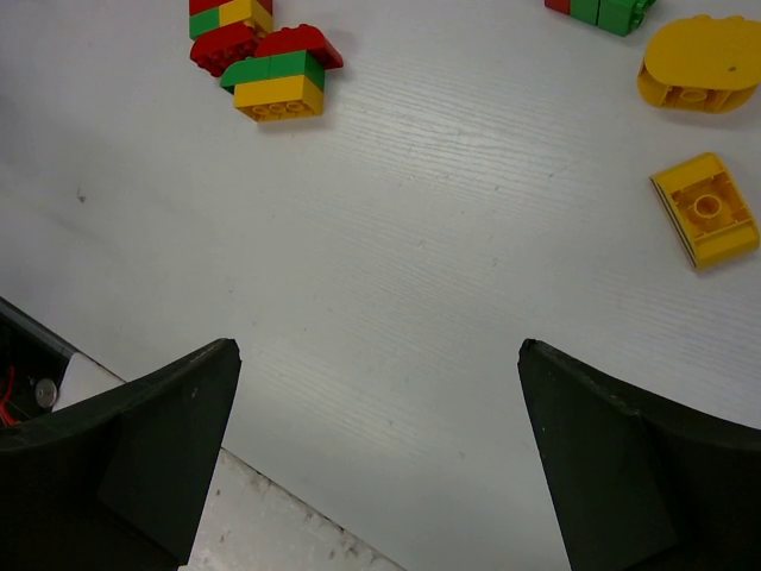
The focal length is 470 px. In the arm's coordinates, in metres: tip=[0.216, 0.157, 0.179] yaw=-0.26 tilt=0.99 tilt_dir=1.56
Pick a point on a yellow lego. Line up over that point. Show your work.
Yellow lego: at (709, 213)
Where the gripper would land: (477, 337)
Offset right in the picture ≈ 0.136 m
Offset up in the picture ≈ 0.070 m
Picture right, in the arm's axes = (cos(yaw), sin(yaw)) = (cos(-0.26), sin(-0.26)) = (0.966, -0.257)
Picture up, in the arm's axes = (-sin(yaw), cos(yaw)) = (0.257, 0.966)
Move = offset right * picture right + offset up * picture up = 0.136 * (0.966, -0.257) + 0.070 * (0.257, 0.966) = (0.149, 0.033) m
New position = tip + move = (0.216, 0.157) + (0.149, 0.033) = (0.365, 0.190) m
Length of the move = sqrt(0.149^2 + 0.033^2) = 0.153 m
Lined up already (within 0.02 m)? 0.153 >= 0.02, so no
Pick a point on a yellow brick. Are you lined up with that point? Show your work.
Yellow brick: at (287, 98)
Where the gripper would land: (477, 337)
Offset right in the picture ≈ -0.132 m
Offset up in the picture ≈ 0.178 m
Picture right, in the arm's axes = (cos(yaw), sin(yaw)) = (cos(-0.26), sin(-0.26)) = (0.966, -0.257)
Picture up, in the arm's axes = (-sin(yaw), cos(yaw)) = (0.257, 0.966)
Move = offset right * picture right + offset up * picture up = -0.132 * (0.966, -0.257) + 0.178 * (0.257, 0.966) = (-0.082, 0.206) m
New position = tip + move = (0.216, 0.157) + (-0.082, 0.206) = (0.134, 0.363) m
Length of the move = sqrt((-0.082)^2 + 0.206^2) = 0.222 m
Lined up (within 0.02 m)? 0.222 >= 0.02, so no
